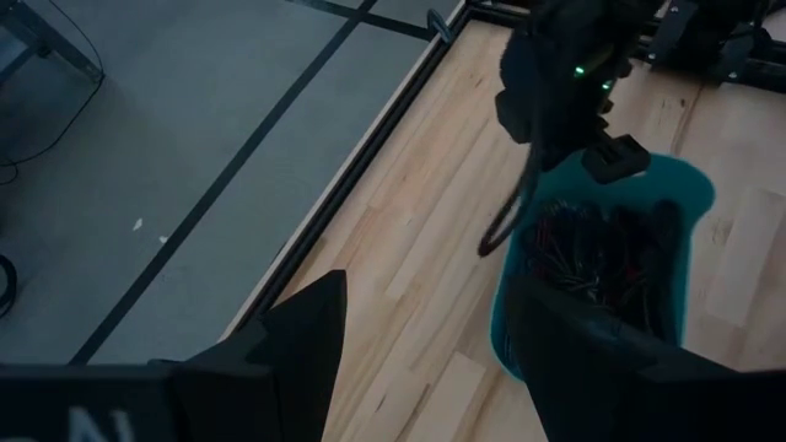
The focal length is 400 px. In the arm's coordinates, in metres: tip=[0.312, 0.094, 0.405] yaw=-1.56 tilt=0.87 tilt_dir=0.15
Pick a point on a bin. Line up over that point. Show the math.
Bin: pixel (688, 190)
Going straight down, the gripper lands at: (465, 411)
Offset right in the image: about 0.246 m
Offset up in the image: about 0.189 m
Image right, in the arm's axes = (cos(yaw), sin(yaw)) = (cos(-1.56), sin(-1.56)) = (0.011, -1.000)
Image up, in the arm's axes = (-sin(yaw), cos(yaw)) = (1.000, 0.011)
Move = offset right * image right + offset up * image up = 0.246 * (0.011, -1.000) + 0.189 * (1.000, 0.011) = (0.192, -0.244) m
Target = tip + move = (0.312, 0.094) + (0.192, -0.244) = (0.504, -0.150) m
Length of the move = sqrt(0.192^2 + (-0.244)^2) = 0.310 m
Lined up before the move (within 0.02 m)? 0.310 >= 0.02, so no
